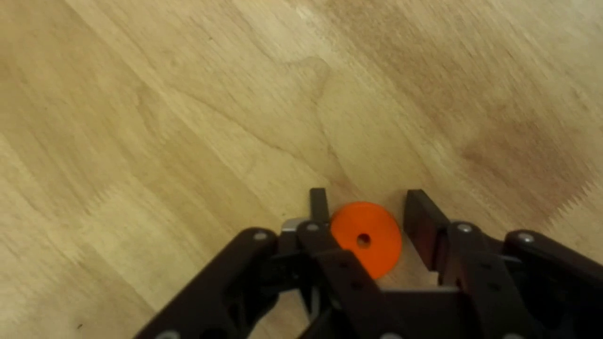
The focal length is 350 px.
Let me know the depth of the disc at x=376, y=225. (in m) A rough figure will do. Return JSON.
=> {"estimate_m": 0.16}
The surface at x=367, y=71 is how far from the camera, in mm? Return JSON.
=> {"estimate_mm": 171}
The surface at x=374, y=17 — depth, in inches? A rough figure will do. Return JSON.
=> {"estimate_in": 7}
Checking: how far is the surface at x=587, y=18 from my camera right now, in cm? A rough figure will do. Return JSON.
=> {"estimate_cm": 17}
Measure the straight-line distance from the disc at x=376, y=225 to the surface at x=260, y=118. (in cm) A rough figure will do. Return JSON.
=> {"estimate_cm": 8}
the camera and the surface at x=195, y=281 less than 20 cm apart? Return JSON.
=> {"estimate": true}
